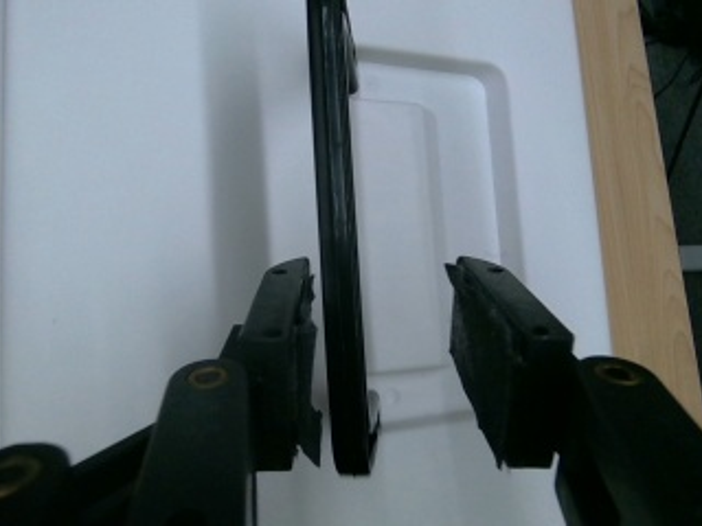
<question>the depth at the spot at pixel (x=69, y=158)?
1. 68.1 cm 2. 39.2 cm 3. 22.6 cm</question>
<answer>3</answer>
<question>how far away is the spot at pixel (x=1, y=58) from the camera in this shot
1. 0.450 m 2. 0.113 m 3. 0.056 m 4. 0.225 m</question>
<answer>4</answer>
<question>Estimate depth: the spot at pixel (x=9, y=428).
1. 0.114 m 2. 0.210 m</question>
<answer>2</answer>
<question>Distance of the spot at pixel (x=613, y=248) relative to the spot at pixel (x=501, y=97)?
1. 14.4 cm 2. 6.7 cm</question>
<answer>1</answer>
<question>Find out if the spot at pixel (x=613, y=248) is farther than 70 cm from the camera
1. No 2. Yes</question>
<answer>1</answer>
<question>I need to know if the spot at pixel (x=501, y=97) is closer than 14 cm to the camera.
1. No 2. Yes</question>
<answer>1</answer>
